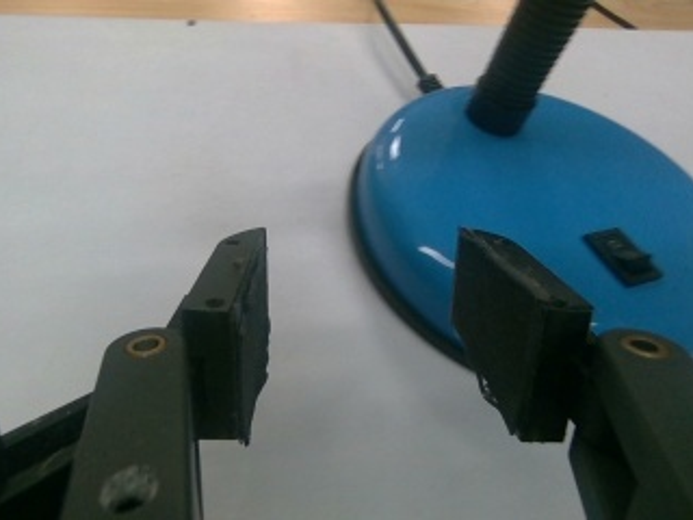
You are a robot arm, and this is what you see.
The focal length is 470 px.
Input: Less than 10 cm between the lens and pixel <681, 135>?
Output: No.
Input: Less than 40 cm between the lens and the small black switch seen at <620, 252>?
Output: Yes.
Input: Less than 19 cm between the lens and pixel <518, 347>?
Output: Yes.
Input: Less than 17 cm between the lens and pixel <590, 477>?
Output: Yes.
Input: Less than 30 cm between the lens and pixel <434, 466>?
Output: Yes.
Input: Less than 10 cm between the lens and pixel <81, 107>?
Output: No.
